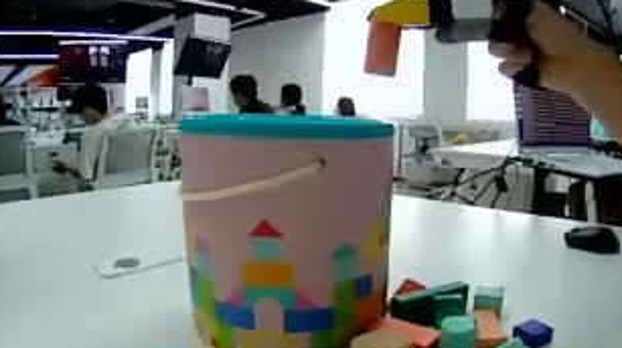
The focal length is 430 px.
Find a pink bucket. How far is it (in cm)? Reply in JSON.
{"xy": [286, 197], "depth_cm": 30.8}
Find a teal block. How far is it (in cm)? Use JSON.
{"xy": [489, 298], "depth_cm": 40.3}
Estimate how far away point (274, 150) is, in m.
0.304
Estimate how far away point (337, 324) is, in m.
0.335
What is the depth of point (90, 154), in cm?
223.5
